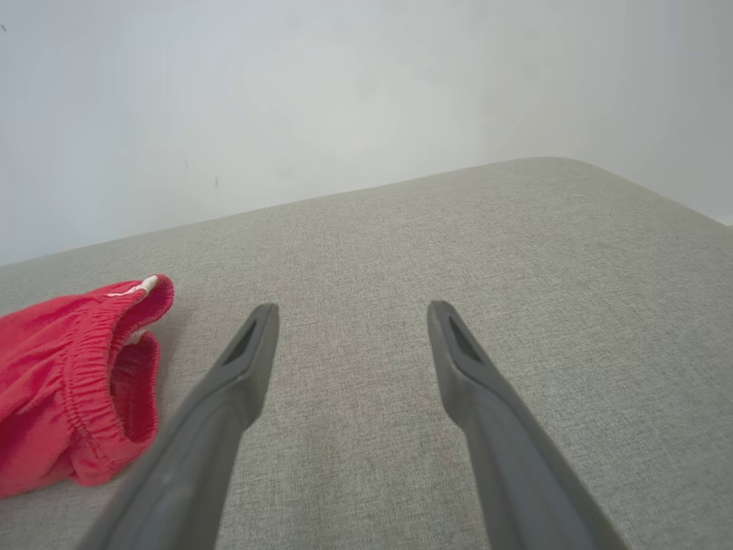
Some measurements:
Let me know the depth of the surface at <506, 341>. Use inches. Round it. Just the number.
8
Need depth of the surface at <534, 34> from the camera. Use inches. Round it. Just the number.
22
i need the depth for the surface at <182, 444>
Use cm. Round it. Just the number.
6
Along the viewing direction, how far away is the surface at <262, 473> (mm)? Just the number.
165
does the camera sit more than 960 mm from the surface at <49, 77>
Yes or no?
No.
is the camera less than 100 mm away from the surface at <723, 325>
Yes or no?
No.
